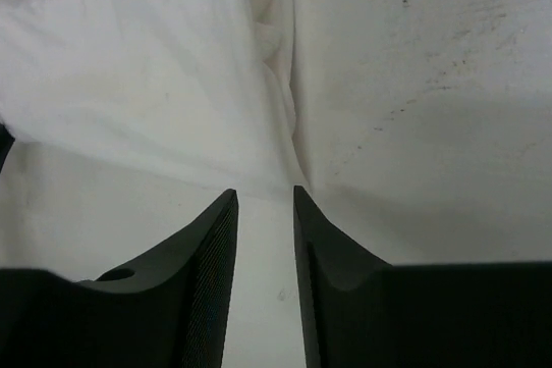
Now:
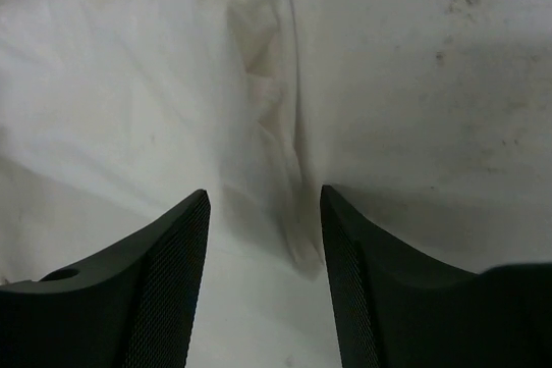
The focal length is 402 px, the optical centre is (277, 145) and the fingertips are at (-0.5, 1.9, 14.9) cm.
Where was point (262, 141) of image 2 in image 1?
[264, 77]
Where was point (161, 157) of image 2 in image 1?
[174, 115]
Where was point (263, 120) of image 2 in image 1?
[267, 60]
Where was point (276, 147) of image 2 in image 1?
[276, 83]
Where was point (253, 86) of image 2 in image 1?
[259, 32]
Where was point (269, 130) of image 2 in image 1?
[271, 69]
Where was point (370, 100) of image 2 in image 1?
[352, 42]
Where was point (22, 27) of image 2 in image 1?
[51, 10]
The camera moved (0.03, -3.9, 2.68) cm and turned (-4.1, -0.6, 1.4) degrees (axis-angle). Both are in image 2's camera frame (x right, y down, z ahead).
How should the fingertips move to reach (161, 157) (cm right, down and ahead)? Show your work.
Match in image 1: (174, 115)
Lens distortion: small
Without the rotation = (174, 115) rotated by (4.1, 0.6, -1.4) degrees = (177, 88)
Parallax in y = 88 - 157 = -69 px
Pixels from centre = 88 - 145 = -57 px
Depth = (focal length * move down - pixels from centre * move ahead) / parallax = (402 * (-3.9) - (-57) * 2.68) / (-69) = (-1567.8 - (-152.76)) / (-69) = -1415.04 / (-69) = 20.5 cm
Right of the camera = (x - centre x) * depth / focal length = (161 - 277) * 20.5 / 402 = -5.9 cm
Down from the camera = (y - centre y) * depth / focal length = (157 - 145) * 20.5 / 402 = 0.6 cm
Offset = (right, down, depth) - fingertips = (-5.9, 0.6, 20.5) - (-0.5, 1.9, 14.9) = (-5.4, -1.3, 5.6) cm
Would the fingertips close on that exact spot? no
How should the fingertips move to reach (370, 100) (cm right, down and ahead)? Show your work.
Match in image 1: (352, 42)
Lens distortion: small
Without the rotation = (352, 42) rotated by (4.1, 0.6, -1.4) degrees = (355, 9)
Parallax in y = 9 - 100 = -91 px
Pixels from centre = 9 - 145 = -136 px
Depth = (focal length * move down - pixels from centre * move ahead) / parallax = (402 * (-3.9) - (-136) * 2.68) / (-91) = (-1567.8 - (-364.48)) / (-91) = -1203.32 / (-91) = 13.2 cm
Right of the camera = (x - centre x) * depth / focal length = (370 - 277) * 13.2 / 402 = 3.1 cm
Down from the camera = (y - centre y) * depth / focal length = (100 - 145) * 13.2 / 402 = -1.5 cm
Offset = (right, down, depth) - fingertips = (3.1, -1.5, 13.2) - (-0.5, 1.9, 14.9) = (3.6, -3.4, -1.7) cm
Would the fingertips close on that exact spot? no
